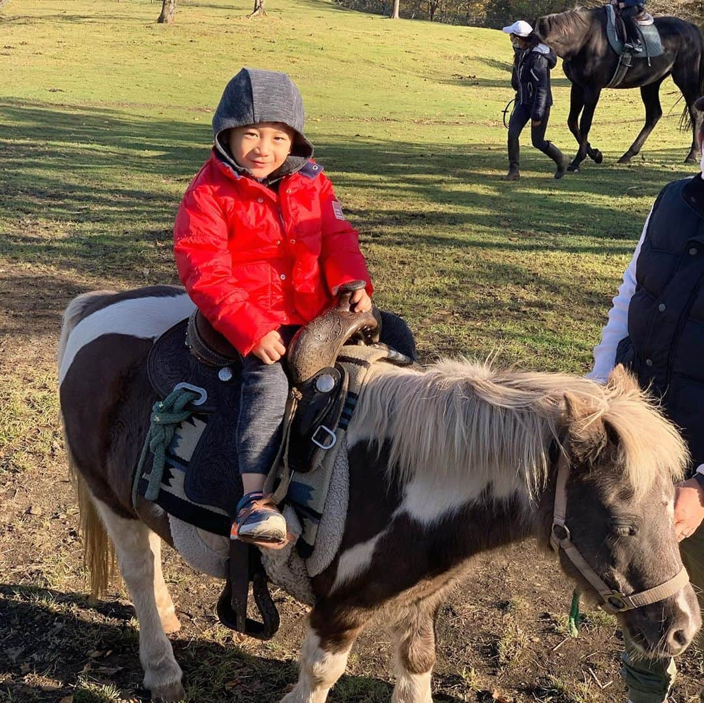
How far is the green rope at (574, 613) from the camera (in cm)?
213.1
